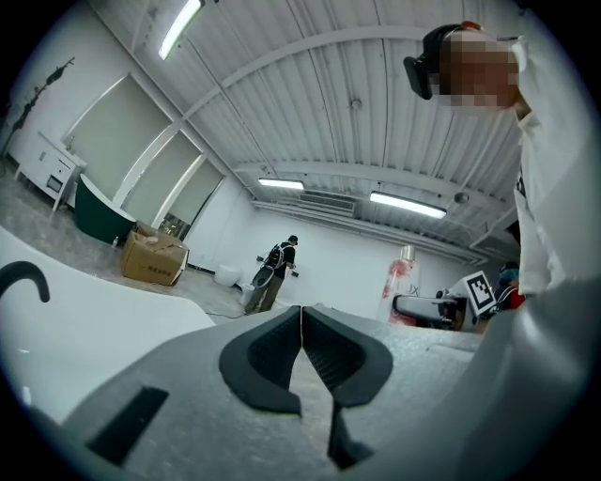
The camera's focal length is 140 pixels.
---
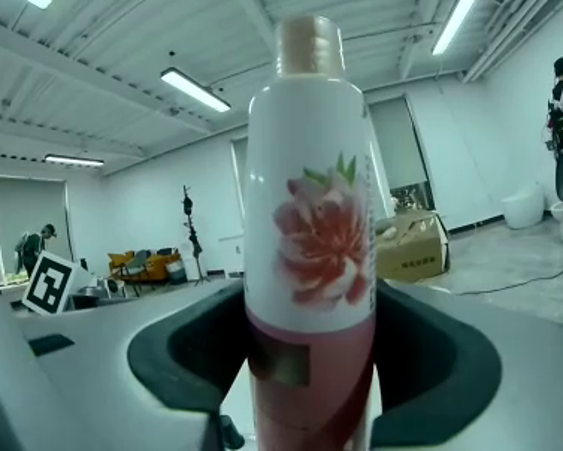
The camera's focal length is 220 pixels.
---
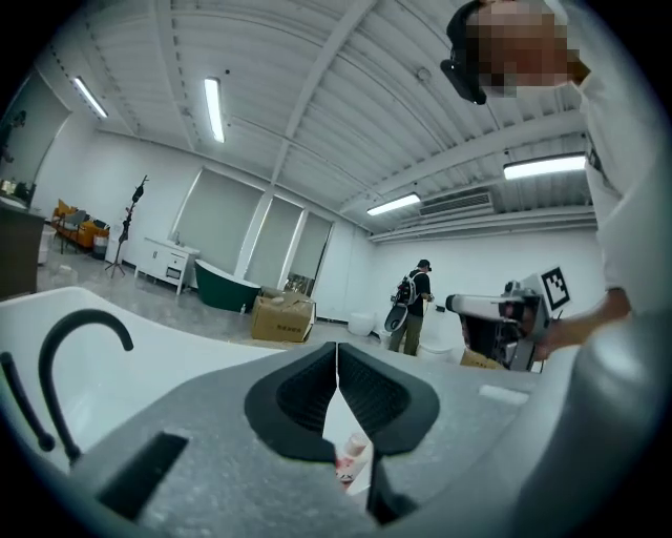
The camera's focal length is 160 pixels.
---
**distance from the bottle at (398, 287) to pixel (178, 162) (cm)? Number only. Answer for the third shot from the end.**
404

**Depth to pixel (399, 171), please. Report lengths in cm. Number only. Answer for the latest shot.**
221

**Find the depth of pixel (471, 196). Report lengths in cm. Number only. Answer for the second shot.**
298

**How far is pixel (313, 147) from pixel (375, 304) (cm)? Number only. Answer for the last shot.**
375

